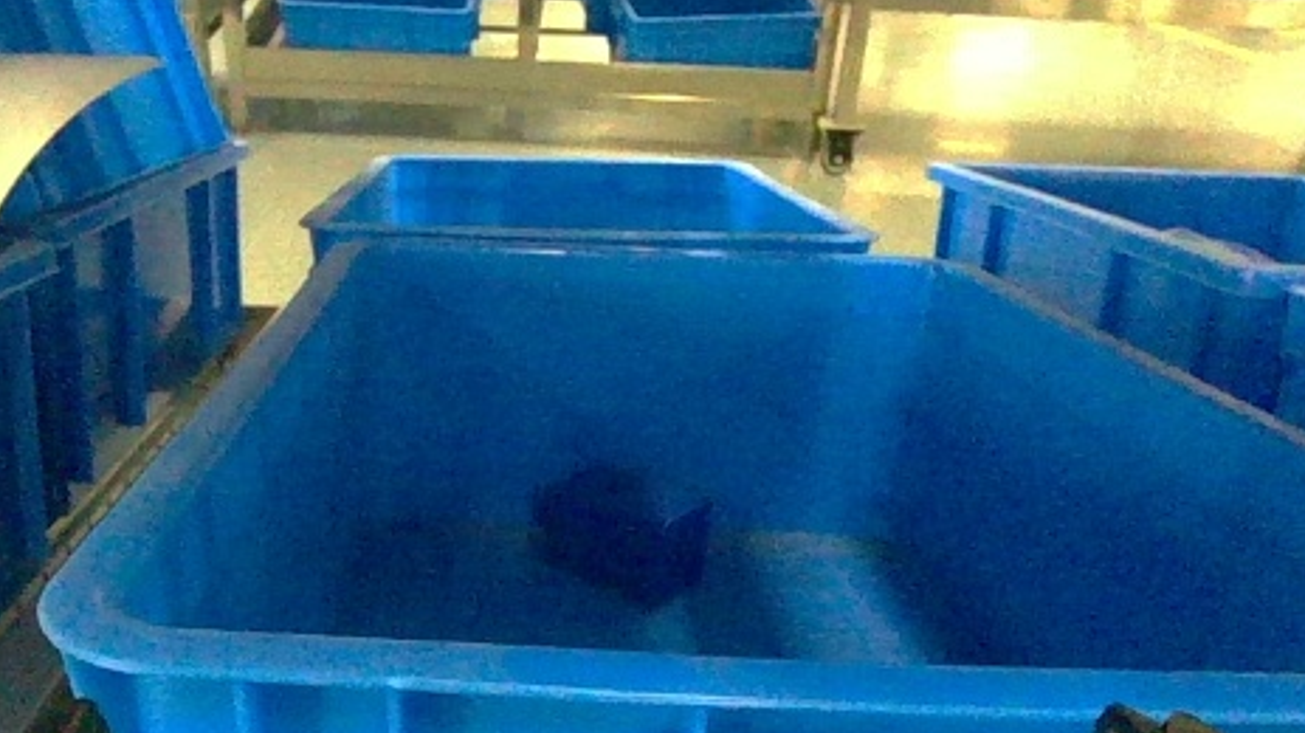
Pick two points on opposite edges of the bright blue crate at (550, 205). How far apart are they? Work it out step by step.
Physical size ≈ 32.4 cm
Edges: (316, 208), (810, 202)
Size in pixels = √((810 - 316)² + (208 - 202)²) = 494 px
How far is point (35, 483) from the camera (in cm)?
54.8
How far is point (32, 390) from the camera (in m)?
0.54
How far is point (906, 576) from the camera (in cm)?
57.9
